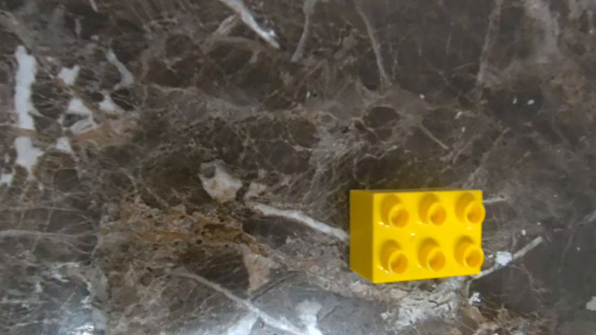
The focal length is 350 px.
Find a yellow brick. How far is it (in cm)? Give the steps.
Pixel: (413, 230)
Endpoints: (417, 191), (417, 279)
Size in the image = 279 - 191 = 88 px
Physical size ≈ 3.2 cm
Depth = focal length * physical size / size in the image = 350 * 3.2 / 88 = 12.7 cm
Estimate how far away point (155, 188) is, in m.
0.130
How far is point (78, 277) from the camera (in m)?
0.126
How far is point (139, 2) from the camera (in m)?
0.126
